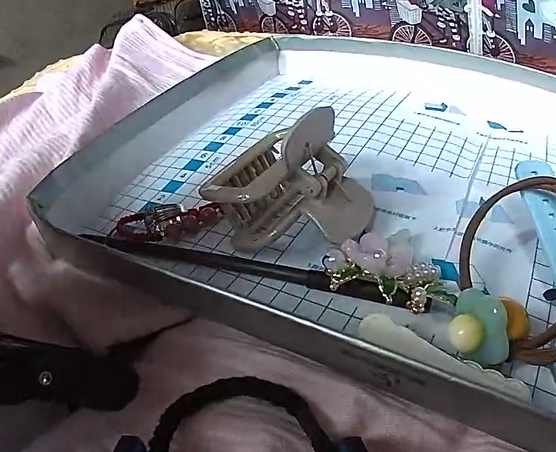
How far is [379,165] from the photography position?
21.8 centimetres

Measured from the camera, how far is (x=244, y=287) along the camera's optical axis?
163 millimetres

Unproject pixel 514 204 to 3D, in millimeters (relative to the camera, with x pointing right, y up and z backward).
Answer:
(109, 16, -185)

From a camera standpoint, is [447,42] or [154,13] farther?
[154,13]

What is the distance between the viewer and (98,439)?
113mm

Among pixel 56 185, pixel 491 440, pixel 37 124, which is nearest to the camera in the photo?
pixel 491 440

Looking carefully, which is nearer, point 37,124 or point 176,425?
point 176,425

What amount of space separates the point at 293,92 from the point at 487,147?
141 mm

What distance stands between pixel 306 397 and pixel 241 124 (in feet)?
0.637

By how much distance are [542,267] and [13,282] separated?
0.232m

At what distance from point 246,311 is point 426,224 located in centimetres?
9.1

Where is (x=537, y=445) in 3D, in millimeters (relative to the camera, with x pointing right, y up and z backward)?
(71, -52, -91)

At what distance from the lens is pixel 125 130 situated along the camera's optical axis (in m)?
0.247

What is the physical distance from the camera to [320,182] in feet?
0.529

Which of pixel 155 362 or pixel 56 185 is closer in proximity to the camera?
pixel 155 362

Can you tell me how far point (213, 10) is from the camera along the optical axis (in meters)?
1.158

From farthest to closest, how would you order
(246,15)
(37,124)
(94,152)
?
(246,15), (37,124), (94,152)

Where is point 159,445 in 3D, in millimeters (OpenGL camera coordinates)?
(-32, -59, -106)

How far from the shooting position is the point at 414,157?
222 millimetres

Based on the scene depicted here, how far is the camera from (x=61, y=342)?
0.499 feet

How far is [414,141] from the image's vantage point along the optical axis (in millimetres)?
237

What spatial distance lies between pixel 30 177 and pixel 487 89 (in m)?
0.302

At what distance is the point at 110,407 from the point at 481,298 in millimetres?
121
